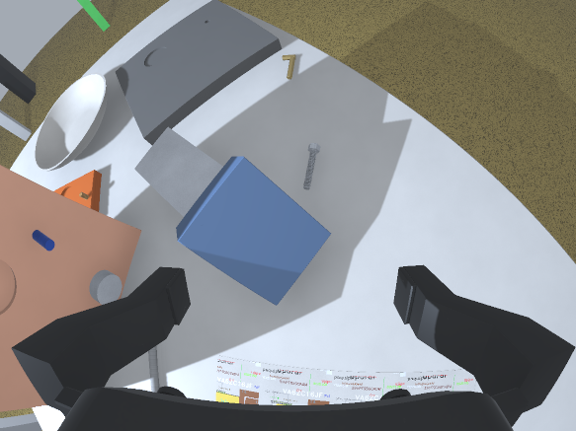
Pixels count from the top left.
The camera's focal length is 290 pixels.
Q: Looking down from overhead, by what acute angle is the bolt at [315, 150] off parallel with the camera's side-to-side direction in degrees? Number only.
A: 79
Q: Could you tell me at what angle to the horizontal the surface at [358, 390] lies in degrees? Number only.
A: 0
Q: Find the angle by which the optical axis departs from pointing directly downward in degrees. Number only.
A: 21
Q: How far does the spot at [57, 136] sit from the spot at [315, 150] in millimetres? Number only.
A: 408
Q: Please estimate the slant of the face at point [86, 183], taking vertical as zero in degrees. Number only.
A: 90
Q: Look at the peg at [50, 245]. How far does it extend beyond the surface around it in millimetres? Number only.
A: 25
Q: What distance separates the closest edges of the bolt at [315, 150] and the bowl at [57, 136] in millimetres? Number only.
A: 268
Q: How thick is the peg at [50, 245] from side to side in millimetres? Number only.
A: 8
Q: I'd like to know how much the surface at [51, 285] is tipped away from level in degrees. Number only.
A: 90
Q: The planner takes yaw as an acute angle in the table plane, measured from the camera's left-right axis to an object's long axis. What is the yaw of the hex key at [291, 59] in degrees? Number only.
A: 83
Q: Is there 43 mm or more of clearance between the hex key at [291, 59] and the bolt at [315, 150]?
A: yes
